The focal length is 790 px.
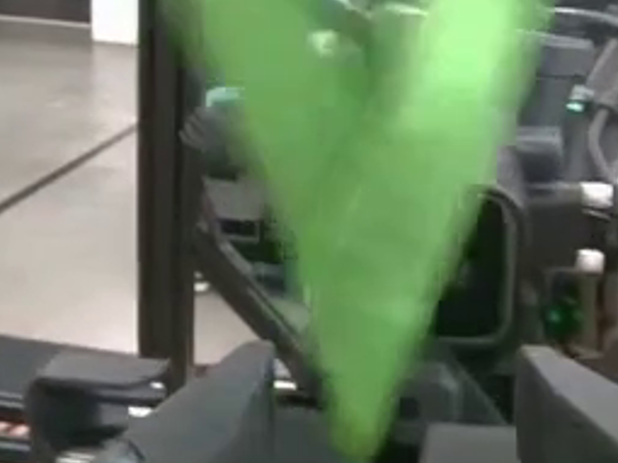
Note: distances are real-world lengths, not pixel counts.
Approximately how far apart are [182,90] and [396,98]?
450 millimetres

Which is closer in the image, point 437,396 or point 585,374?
point 585,374

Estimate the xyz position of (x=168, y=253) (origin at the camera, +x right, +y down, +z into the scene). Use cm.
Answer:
(-10.1, 1.6, 56.6)

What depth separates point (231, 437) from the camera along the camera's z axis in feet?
0.25

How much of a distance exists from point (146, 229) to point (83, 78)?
16.038ft

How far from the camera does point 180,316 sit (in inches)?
23.09

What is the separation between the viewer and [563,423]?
0.09 m

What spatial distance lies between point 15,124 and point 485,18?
4.92 m

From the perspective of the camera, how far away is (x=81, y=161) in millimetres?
4261

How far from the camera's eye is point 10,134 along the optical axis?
14.840 feet

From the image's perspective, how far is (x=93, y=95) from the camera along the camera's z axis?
5191 millimetres

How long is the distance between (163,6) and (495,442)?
42.0 cm

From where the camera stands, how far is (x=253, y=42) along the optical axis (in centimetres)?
9.6

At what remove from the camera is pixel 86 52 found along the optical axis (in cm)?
493.4

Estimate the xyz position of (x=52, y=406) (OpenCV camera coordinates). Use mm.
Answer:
(-63, 43, 194)

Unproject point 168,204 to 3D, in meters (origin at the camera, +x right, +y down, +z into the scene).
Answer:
(-0.099, -0.019, 0.554)

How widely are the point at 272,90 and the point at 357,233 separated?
0.02m

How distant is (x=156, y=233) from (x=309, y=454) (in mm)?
422

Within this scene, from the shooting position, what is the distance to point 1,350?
2.575 feet
